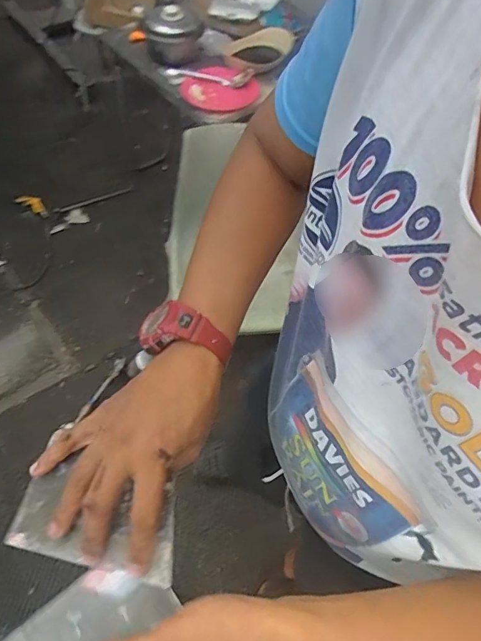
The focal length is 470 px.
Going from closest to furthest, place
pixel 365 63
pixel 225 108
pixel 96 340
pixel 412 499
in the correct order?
1. pixel 365 63
2. pixel 412 499
3. pixel 225 108
4. pixel 96 340

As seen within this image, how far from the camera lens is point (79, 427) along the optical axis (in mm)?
381

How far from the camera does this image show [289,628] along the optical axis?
0.986 ft

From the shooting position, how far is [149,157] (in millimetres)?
2260

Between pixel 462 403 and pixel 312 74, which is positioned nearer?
pixel 462 403

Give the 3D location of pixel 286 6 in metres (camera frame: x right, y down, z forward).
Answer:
(0.170, -1.161, 1.762)

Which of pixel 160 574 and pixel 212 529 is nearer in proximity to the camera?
pixel 160 574

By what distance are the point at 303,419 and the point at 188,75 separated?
4.659 ft

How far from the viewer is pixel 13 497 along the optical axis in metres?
1.35

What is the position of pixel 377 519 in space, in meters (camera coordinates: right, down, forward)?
(0.109, 0.158, 0.368)

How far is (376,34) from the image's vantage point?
28.3cm

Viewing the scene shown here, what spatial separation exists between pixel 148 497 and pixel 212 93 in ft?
4.65

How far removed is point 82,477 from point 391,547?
25.0 cm

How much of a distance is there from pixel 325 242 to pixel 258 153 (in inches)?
5.54

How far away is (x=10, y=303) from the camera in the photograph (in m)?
1.76

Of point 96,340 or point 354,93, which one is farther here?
point 96,340

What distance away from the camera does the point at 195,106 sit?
140.3cm

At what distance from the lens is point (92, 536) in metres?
0.35

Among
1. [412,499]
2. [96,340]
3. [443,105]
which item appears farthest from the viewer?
[96,340]

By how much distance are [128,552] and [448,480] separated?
0.23m

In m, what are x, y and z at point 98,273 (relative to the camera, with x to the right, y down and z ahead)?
(-0.575, -0.189, 1.897)

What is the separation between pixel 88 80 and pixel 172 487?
2.55 meters

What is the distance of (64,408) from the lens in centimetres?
154.6
